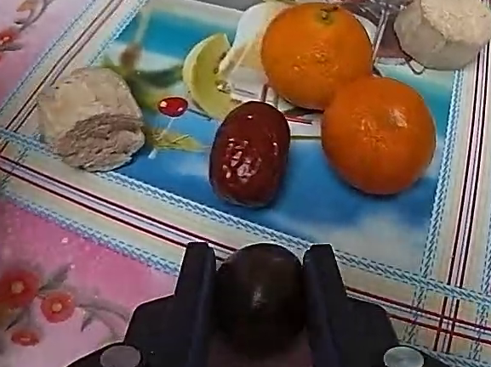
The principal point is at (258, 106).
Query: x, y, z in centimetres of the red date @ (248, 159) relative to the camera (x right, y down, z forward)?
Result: (-0.1, 1.0, 13.9)
